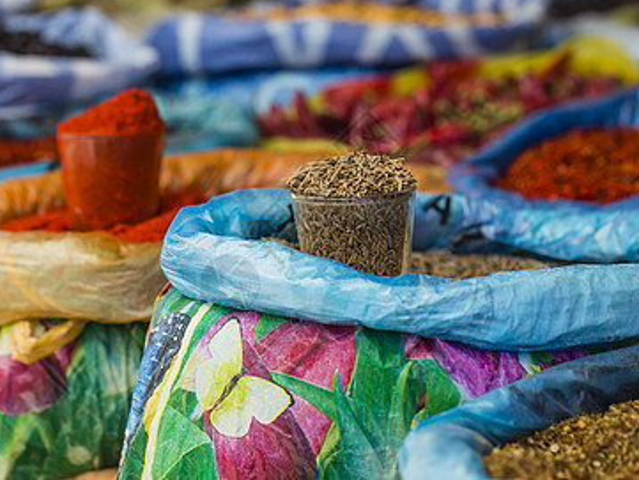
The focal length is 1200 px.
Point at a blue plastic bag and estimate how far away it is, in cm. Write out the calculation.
Location: (354, 38)
Endpoints: (156, 48), (542, 2)
Apparent size = √((542 - 156)² + (48 - 2)²) = 389 px
Actual size ≈ 48.0 cm
Depth = focal length · actual size / apparent size = 1200 · 48.0 / 389 = 148.1 cm
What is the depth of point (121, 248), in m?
0.81
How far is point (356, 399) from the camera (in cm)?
70.6
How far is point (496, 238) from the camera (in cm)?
83.6
